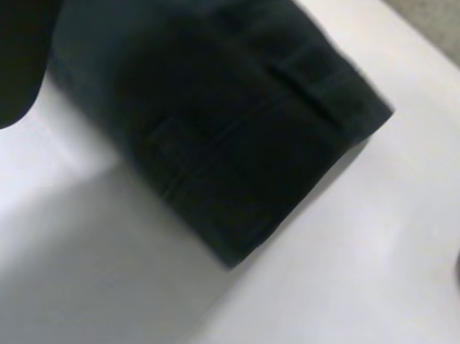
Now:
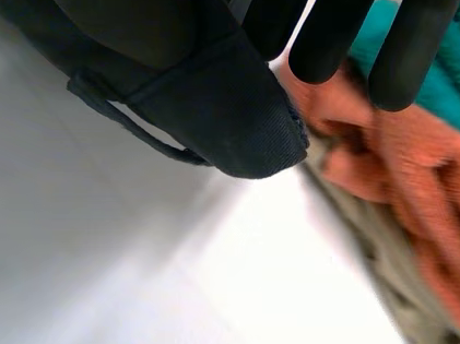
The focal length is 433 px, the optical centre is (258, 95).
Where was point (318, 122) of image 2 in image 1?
out of view
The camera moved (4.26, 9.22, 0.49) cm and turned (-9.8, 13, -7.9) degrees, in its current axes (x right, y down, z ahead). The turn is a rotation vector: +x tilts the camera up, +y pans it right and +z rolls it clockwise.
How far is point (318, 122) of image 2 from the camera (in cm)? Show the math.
Same point in image 1: out of view, so can't triangulate
Depth by eye ≈ 27.1 cm
